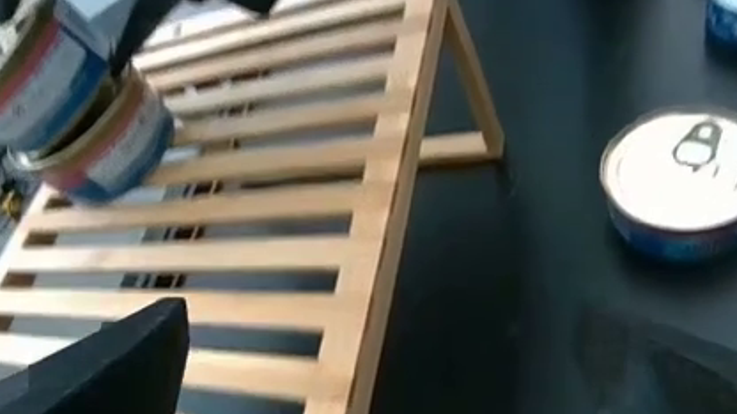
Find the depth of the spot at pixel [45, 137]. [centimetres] Somewhere near 27.8 cm.
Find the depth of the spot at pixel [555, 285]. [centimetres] Somewhere near 37.2 cm.
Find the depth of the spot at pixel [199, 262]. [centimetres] Somewhere near 26.1 cm.
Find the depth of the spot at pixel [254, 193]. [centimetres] Somewhere near 27.6 cm.
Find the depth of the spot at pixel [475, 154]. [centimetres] Somewhere near 44.8 cm.
